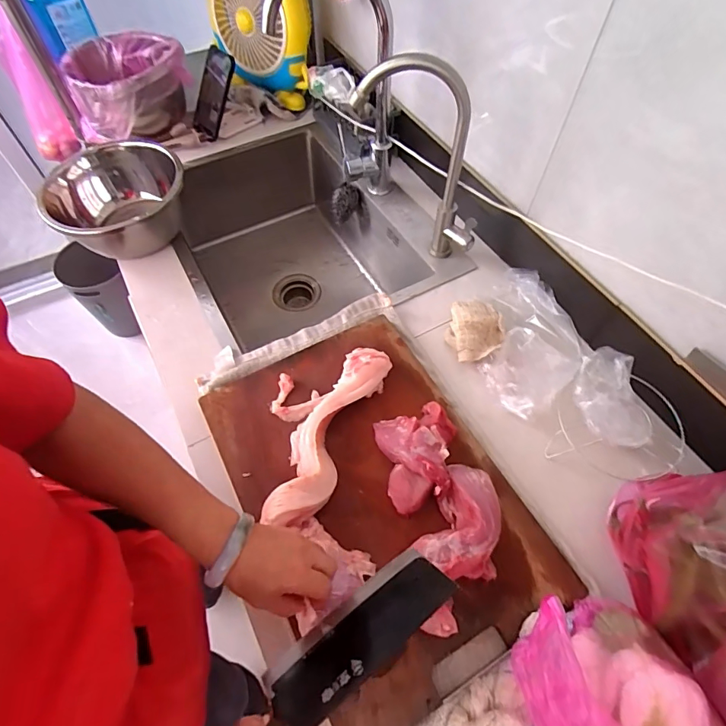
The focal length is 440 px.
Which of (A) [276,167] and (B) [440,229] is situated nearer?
(B) [440,229]

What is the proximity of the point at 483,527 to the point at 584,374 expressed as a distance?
0.256m

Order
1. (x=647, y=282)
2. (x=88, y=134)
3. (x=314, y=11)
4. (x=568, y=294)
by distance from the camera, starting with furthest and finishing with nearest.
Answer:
(x=88, y=134) > (x=314, y=11) > (x=568, y=294) > (x=647, y=282)

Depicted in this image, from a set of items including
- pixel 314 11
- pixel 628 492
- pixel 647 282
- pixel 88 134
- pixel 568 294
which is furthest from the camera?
pixel 88 134

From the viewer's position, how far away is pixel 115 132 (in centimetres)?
98.4

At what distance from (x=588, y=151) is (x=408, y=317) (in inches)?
13.23

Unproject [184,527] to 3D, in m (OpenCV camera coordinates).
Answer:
(-0.154, 0.142, 0.379)

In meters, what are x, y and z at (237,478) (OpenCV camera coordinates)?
(-0.160, 0.147, 0.559)

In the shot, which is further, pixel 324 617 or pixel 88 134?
pixel 88 134

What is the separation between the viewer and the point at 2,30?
104.2cm

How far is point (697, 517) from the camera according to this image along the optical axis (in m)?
0.411

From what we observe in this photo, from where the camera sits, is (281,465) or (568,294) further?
(568,294)

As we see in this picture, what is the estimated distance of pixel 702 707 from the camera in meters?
0.345

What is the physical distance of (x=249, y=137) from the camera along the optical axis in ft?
3.390

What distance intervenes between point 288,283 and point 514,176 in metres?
0.547

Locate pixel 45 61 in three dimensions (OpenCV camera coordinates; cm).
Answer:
(-66.0, -62.7, 91.1)

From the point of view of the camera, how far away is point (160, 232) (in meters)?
0.797

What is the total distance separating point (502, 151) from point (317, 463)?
0.538 metres

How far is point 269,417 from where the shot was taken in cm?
59.8

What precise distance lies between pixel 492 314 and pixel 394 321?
0.497ft

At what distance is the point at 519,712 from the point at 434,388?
1.187 feet

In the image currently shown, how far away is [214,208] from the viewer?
1.256 meters

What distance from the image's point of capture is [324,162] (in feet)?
3.299
